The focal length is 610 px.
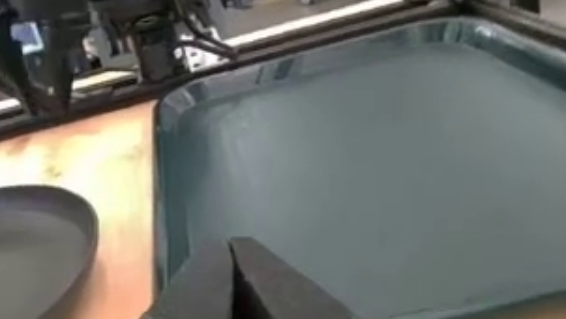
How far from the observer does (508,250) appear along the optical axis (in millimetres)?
351

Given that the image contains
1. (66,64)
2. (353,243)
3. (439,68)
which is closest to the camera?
(353,243)

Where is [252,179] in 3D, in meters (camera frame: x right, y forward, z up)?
(-0.026, 0.471, -0.015)

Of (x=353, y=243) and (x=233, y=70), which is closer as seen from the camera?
(x=353, y=243)

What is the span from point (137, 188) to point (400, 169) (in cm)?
20.4

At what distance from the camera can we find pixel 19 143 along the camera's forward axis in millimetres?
615

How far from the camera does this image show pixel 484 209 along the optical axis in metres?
0.389

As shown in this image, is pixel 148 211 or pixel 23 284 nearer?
pixel 23 284

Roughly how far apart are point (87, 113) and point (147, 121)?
0.086 meters

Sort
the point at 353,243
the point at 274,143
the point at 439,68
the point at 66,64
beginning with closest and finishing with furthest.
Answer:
the point at 353,243 < the point at 66,64 < the point at 274,143 < the point at 439,68

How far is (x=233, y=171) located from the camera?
48.5 centimetres

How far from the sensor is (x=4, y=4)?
38.6 cm

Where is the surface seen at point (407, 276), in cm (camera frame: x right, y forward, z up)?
(6.4, 34.2, -6.2)

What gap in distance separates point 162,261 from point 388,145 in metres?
0.208

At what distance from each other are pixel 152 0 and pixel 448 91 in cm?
31.2

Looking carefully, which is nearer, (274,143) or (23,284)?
(23,284)

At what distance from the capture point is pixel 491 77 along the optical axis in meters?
0.556

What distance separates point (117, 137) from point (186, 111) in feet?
0.250

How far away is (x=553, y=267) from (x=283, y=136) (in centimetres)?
24.8

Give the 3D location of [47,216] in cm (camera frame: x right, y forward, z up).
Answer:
(-18.6, 45.6, -4.6)

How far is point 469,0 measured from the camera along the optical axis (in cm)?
68.1

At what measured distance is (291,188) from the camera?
45.0 centimetres

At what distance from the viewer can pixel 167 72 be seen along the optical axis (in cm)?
66.4
